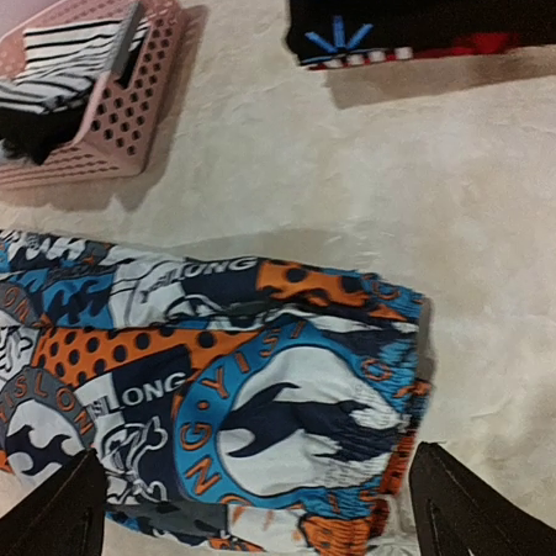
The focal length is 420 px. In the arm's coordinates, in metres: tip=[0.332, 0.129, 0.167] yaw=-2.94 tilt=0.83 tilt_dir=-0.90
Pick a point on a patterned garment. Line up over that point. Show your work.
Patterned garment: pixel (247, 392)
Where the gripper would land: (362, 422)
Gap right in the picture ~ -0.065 m
Gap up in the picture ~ 0.017 m
Picture right, in the arm's axes = (cos(yaw), sin(yaw)) = (cos(-2.94), sin(-2.94)) = (-0.980, -0.200)
Picture up, in the arm's axes = (-sin(yaw), cos(yaw)) = (0.200, -0.980)
Move = gap right * picture right + gap up * picture up = -0.065 * (-0.980, -0.200) + 0.017 * (0.200, -0.980) = (0.067, -0.004) m
Target = tip + move = (0.332, 0.129) + (0.067, -0.004) = (0.399, 0.125) m
Length of the move = sqrt(0.067**2 + (-0.004)**2) = 0.067 m
Lined up before moving (within 0.02 m)? 0.067 >= 0.02, so no
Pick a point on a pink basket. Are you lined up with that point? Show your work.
Pink basket: pixel (110, 146)
Where the gripper would land: (362, 422)
Gap right in the picture ~ -0.178 m
Gap up in the picture ~ 0.204 m
Picture right, in the arm's axes = (cos(yaw), sin(yaw)) = (cos(-2.94), sin(-2.94)) = (-0.980, -0.200)
Picture up, in the arm's axes = (-sin(yaw), cos(yaw)) = (0.200, -0.980)
Move = gap right * picture right + gap up * picture up = -0.178 * (-0.980, -0.200) + 0.204 * (0.200, -0.980) = (0.215, -0.164) m
Target = tip + move = (0.332, 0.129) + (0.215, -0.164) = (0.547, -0.035) m
Length of the move = sqrt(0.215**2 + (-0.164)**2) = 0.270 m
Lined up (within 0.02 m)? 0.270 >= 0.02, so no
